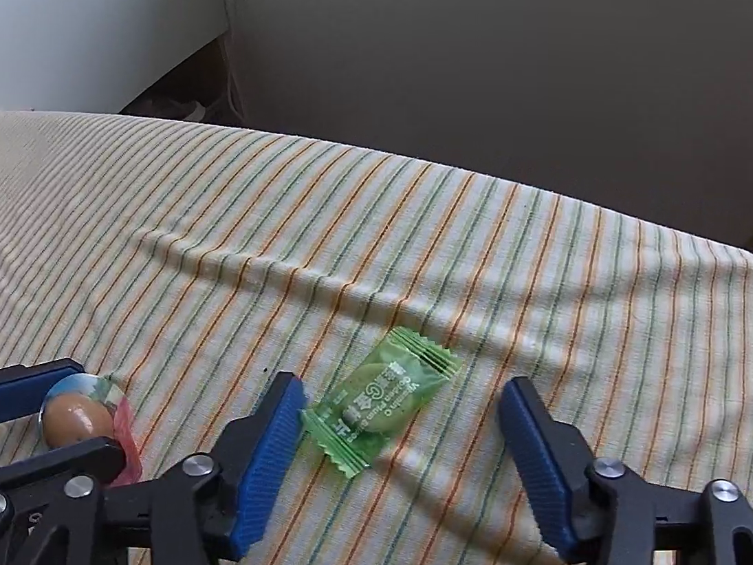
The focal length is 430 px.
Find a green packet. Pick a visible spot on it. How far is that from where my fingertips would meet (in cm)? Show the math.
Where the fingertips would meet: at (400, 393), depth ≈ 12.9 cm
Green packet: at (404, 370), depth ≈ 12.6 cm
Forward = object depth - fingertip depth = 12.6 - 12.9 = -0.3 cm
Right of the fingertips ≈ 0.1 cm
Down from the fingertips ≈ -0.8 cm
Distance = sqrt(forward^2 + right^2 + down^2) = sqrt((-0.3)^2 + 0.1^2 + (-0.8)^2) = 0.9 cm
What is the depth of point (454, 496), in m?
0.104
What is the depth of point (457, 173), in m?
0.177
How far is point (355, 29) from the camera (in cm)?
54.3
